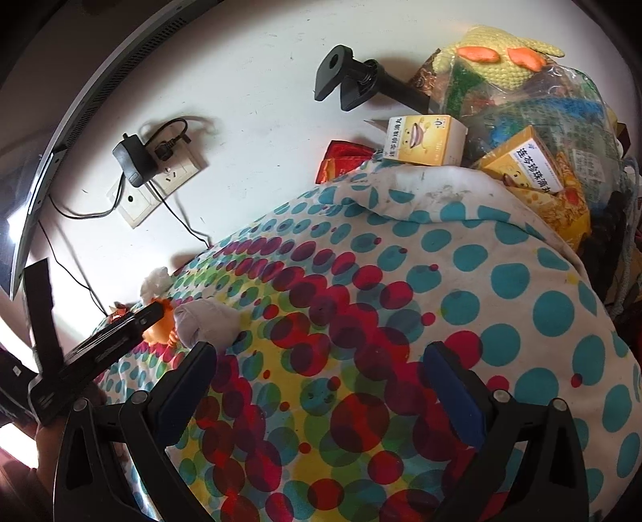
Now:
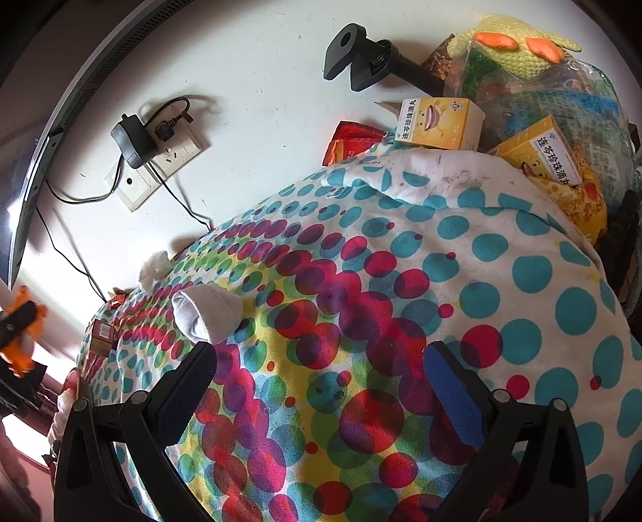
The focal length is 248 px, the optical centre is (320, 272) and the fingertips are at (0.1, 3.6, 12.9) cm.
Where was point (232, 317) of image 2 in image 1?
[230, 329]
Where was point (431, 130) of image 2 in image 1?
[415, 147]
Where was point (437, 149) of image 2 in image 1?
[421, 166]
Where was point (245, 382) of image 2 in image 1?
[243, 390]
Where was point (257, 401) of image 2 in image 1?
[253, 407]
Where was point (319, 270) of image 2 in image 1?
[311, 285]
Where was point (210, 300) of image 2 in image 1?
[209, 313]
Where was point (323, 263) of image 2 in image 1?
[314, 278]
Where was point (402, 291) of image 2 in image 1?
[387, 302]
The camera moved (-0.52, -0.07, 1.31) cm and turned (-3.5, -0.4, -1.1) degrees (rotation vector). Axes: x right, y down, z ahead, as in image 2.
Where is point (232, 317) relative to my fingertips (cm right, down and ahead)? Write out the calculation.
Match in image 1: (230, 329)
Lens distortion: small
Corrected for the turn = (230, 329) rotated by (3.5, 0.4, 1.1) degrees = (232, 311)
Disparity in y = 311 - 317 = -6 px, too small to triangulate
Depth by eye ≈ 18.1 cm
Right of the camera ≈ -6.8 cm
Down from the camera ≈ 3.4 cm
Offset = (right, down, depth) - fingertips = (-6.8, 3.4, 18.1) - (0.1, 3.6, 12.9) = (-6.9, -0.2, 5.2) cm
Between the fingers? no
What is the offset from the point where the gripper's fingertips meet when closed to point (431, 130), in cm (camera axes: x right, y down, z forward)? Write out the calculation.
Match in image 1: (415, 147)
Lens distortion: too large to triangulate
Depth by eye ≈ 18.0 cm
Right of the camera ≈ 10.0 cm
Down from the camera ≈ -12.8 cm
Offset = (right, down, depth) - fingertips = (10.0, -12.8, 18.0) - (0.1, 3.6, 12.9) = (9.9, -16.4, 5.1) cm
Between the fingers? no
